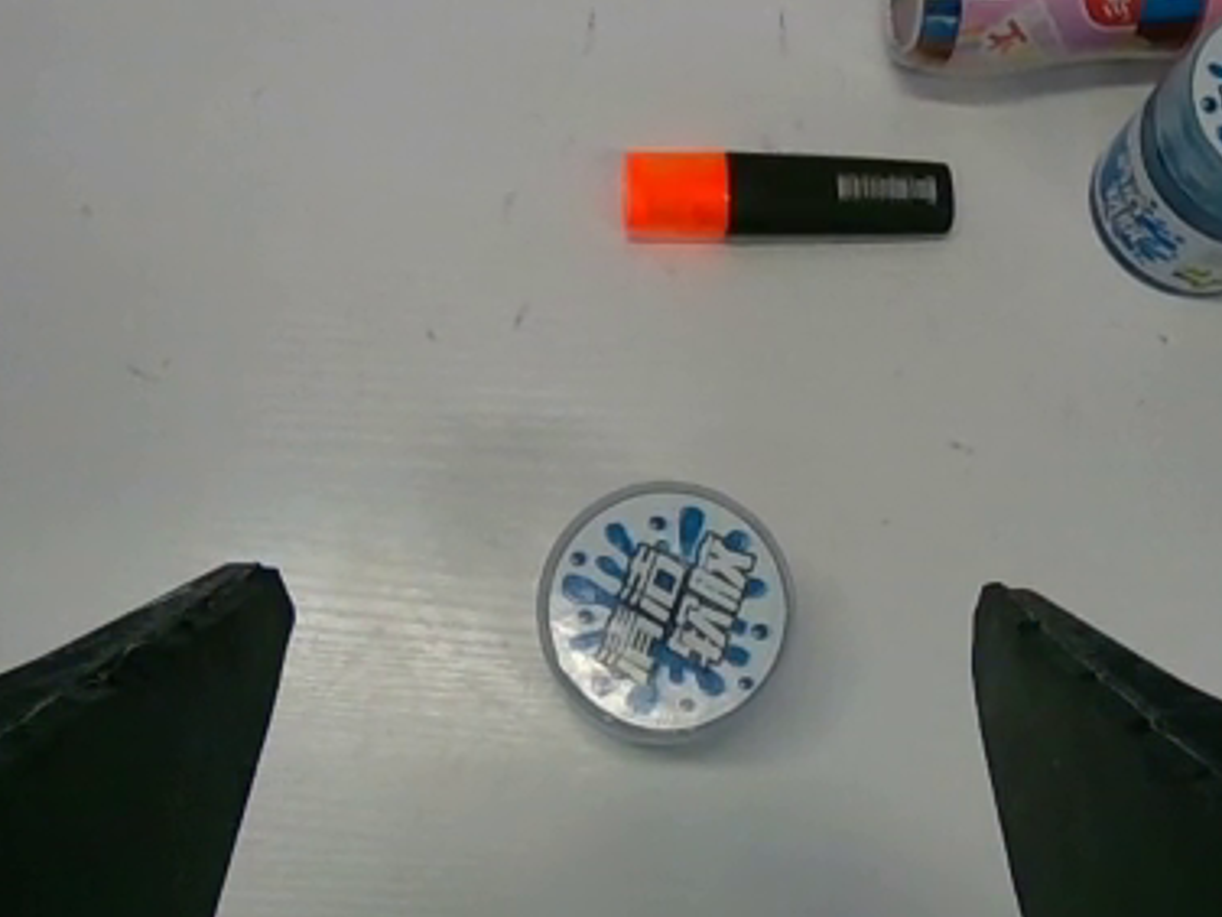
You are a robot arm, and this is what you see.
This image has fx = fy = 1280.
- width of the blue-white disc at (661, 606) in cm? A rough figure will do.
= 6
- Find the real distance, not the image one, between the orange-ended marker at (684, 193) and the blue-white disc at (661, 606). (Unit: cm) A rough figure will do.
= 14
